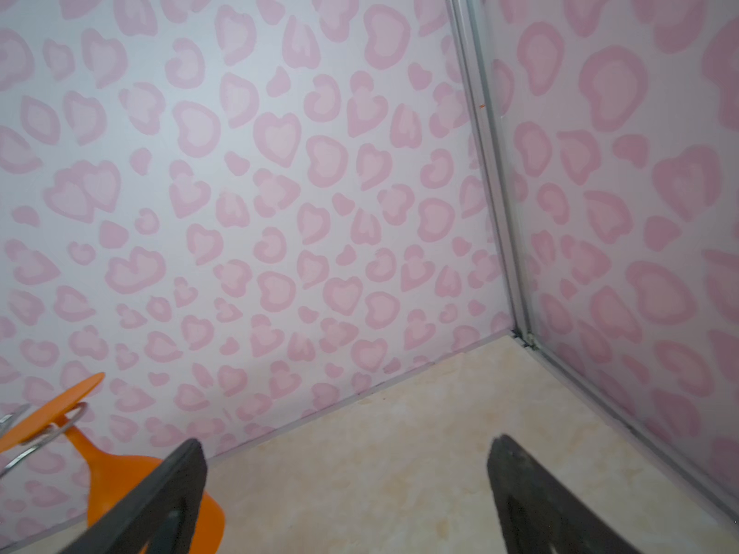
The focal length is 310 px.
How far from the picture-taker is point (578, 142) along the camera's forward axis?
383 mm

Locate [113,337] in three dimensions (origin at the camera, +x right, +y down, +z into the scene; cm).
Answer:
(-45.2, 10.0, 50.6)

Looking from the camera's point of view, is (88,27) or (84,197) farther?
(84,197)

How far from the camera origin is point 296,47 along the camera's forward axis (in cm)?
43.4

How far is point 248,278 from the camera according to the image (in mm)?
521

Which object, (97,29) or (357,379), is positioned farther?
(357,379)

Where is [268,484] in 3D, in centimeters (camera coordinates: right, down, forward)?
(-17.1, 32.3, 49.9)

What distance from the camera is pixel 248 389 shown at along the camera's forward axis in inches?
23.01

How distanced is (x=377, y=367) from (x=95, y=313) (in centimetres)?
51.1

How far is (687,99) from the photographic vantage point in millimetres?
275

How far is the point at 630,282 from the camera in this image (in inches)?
15.38

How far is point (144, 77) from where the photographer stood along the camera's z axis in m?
0.411

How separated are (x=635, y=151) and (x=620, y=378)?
0.969 feet

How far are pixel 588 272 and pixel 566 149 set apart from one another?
15.7cm

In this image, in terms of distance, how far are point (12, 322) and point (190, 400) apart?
31.1 cm

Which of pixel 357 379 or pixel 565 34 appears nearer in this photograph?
pixel 565 34

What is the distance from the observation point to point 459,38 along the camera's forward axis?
17.94 inches
